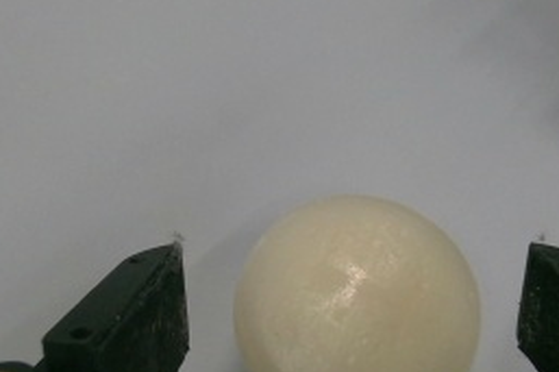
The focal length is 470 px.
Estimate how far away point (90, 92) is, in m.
0.20
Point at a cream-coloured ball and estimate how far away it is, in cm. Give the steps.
Position in the image: (357, 307)
Edge pixels: (235, 319), (479, 319)
Size in pixels = 479 - 235 = 244 px
True size ≈ 6.4 cm
Distance from the camera = focal length × true size / size in pixels = 470 × 6.4 / 244 = 12.3 cm
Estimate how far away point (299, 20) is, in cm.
22.2
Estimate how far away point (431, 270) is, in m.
0.12
